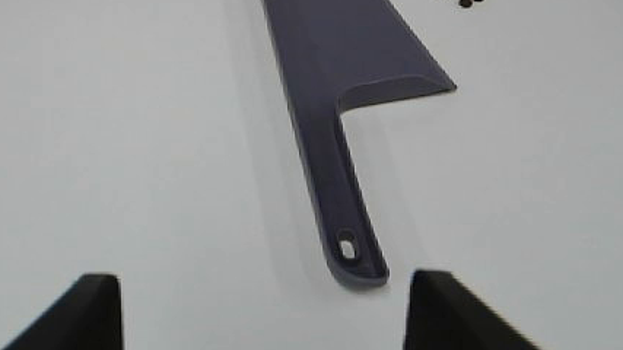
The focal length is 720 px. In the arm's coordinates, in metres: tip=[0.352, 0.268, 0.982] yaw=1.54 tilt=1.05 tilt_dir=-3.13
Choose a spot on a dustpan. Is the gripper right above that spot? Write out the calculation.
Dustpan: at (345, 66)
Going straight down, the gripper lands: below the picture
Offset right in the picture: about 0.050 m
Offset up in the picture: about 0.317 m
Picture right, in the arm's axes = (cos(yaw), sin(yaw)) = (cos(1.54), sin(1.54)) = (0.031, 1.000)
Picture up, in the arm's axes = (-sin(yaw), cos(yaw)) = (-1.000, 0.031)
Move = offset right * picture right + offset up * picture up = 0.050 * (0.031, 1.000) + 0.317 * (-1.000, 0.031) = (-0.315, 0.060) m
Target = tip + move = (0.352, 0.268) + (-0.315, 0.060) = (0.037, 0.328) m
Length of the move = sqrt((-0.315)^2 + 0.060^2) = 0.321 m
Lined up (within 0.02 m)? 0.321 >= 0.02, so no
